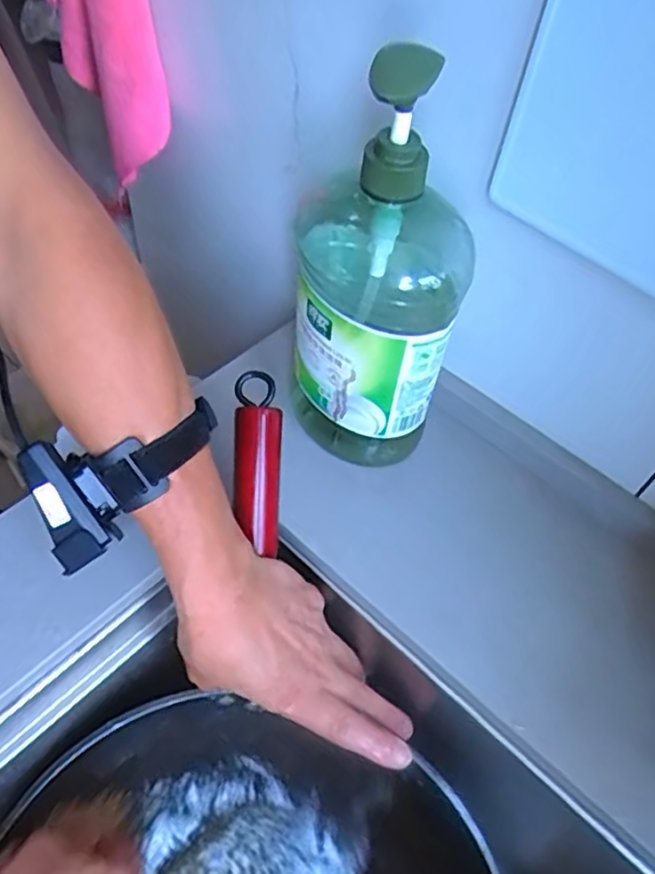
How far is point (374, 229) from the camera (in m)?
0.361
